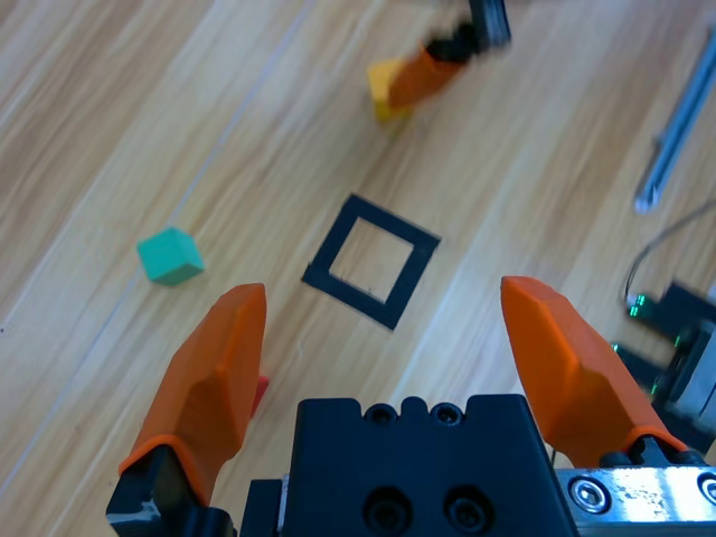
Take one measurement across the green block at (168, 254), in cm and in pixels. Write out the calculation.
Actual size ≈ 5.2 cm
Endpoints: (158, 233), (182, 281)
Size in pixels = √((182 - 158)² + (281 - 233)²) = 54 px
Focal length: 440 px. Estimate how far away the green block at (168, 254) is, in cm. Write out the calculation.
Depth = focal length · actual size / size in pixels = 440 · 5.2 / 54 = 42.4 cm
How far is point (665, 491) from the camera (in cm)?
6.9
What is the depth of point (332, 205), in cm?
44.5
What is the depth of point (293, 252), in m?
0.44
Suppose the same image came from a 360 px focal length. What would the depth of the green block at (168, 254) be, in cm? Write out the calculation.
Depth = focal length · actual size / size in pixels = 360 · 5.2 / 54 = 34.7 cm
